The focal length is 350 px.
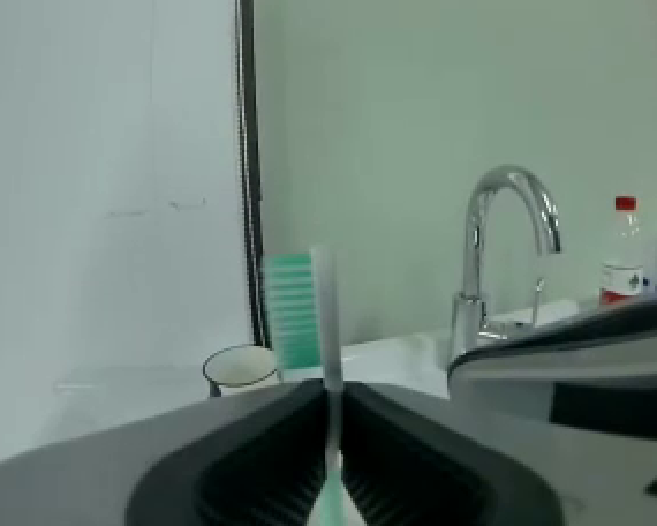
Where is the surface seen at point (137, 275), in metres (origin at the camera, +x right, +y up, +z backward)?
(-0.223, -0.019, -0.381)

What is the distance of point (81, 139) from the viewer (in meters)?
0.34

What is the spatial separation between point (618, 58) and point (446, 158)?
0.75 m

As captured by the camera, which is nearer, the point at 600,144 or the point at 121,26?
the point at 121,26

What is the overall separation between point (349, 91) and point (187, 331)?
0.46 meters

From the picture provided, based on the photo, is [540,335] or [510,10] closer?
[540,335]

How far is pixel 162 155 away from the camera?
361 mm

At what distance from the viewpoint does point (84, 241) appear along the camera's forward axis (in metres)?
0.36

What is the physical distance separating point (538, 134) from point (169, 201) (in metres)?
0.76

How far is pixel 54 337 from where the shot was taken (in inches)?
14.68

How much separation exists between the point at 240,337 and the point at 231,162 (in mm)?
209

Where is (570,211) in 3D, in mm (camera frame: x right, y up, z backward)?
(590, 112, -740)

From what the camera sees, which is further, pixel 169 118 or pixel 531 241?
pixel 531 241

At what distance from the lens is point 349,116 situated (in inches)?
22.20

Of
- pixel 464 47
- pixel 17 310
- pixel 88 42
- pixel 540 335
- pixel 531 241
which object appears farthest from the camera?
pixel 531 241

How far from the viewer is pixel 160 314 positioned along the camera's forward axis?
15.53 inches

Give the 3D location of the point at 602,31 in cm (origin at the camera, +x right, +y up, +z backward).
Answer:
(80.1, 64.1, -70.6)

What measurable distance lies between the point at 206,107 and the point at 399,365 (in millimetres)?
397

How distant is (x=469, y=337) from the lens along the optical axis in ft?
1.34

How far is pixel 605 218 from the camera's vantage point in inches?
30.92

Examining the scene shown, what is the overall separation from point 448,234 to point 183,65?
536 millimetres

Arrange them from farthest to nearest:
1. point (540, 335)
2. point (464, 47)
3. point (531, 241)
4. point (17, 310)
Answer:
point (531, 241) > point (464, 47) > point (17, 310) > point (540, 335)

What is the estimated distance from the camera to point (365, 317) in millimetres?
634
